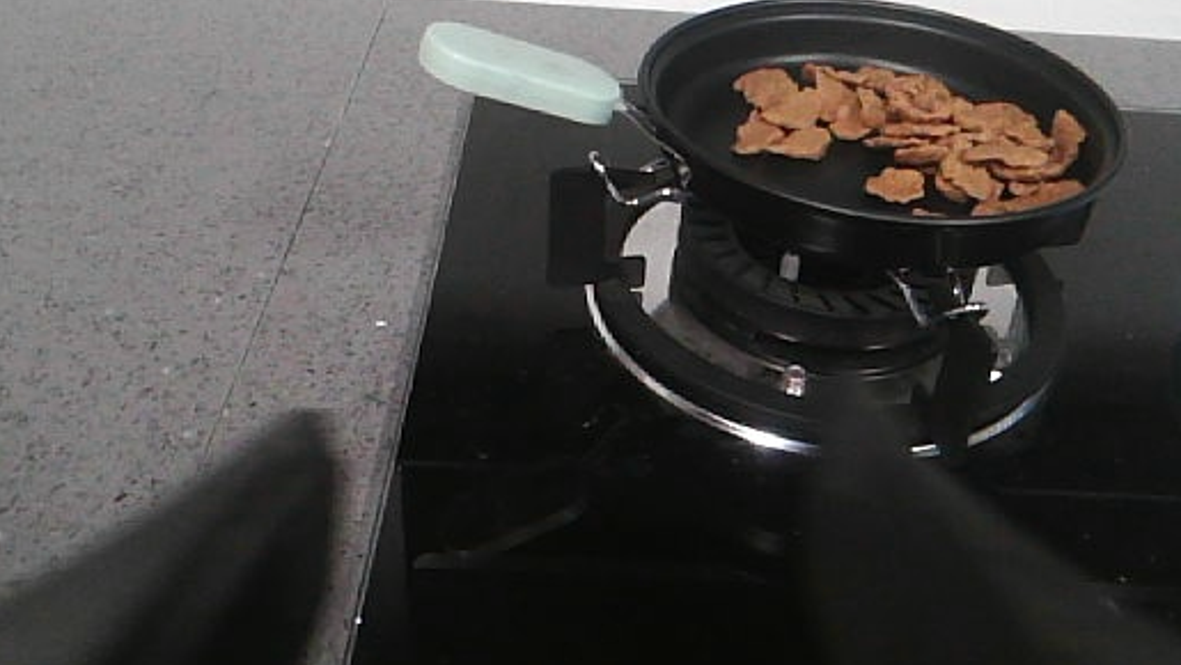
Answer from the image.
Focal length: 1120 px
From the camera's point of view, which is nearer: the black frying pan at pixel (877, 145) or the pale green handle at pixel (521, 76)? The pale green handle
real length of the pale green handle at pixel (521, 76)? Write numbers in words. Sixty-four millimetres
